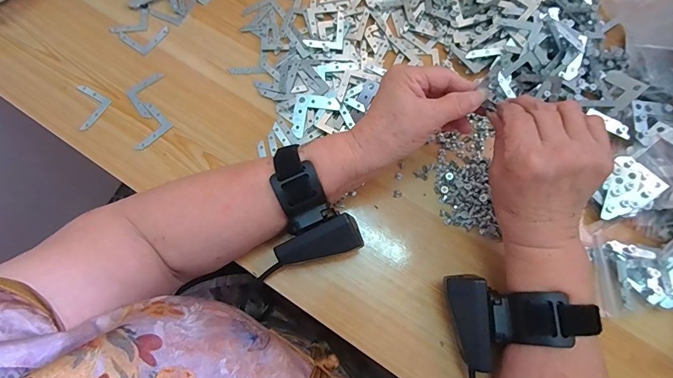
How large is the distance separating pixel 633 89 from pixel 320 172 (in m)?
0.33

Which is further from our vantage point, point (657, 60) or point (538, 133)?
point (657, 60)

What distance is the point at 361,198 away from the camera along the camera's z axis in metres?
0.34

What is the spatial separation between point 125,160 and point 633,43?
0.54 meters

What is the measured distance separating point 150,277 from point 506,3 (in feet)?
1.43

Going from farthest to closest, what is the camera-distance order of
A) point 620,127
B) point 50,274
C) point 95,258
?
point 620,127 → point 95,258 → point 50,274

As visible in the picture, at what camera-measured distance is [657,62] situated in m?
0.36

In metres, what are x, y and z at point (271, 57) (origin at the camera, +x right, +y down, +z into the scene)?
(-0.072, -0.146, 0.393)

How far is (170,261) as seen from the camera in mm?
279

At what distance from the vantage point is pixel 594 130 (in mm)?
250

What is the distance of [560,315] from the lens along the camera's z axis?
246mm

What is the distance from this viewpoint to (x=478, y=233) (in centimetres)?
33.7

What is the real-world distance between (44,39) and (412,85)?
1.389 ft

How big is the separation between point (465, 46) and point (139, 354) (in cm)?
39.8

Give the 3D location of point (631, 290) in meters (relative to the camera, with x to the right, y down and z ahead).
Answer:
(0.255, 0.087, 0.312)

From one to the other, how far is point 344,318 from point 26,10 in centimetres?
49.8

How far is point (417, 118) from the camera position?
0.867 feet

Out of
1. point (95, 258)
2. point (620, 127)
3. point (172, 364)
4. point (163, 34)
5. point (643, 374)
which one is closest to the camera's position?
point (172, 364)

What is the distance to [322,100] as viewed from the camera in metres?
0.36

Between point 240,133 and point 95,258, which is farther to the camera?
point 240,133

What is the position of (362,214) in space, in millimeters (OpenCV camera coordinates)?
(24, 24, 340)

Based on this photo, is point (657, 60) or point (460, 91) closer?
point (460, 91)

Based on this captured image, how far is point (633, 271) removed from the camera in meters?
0.31
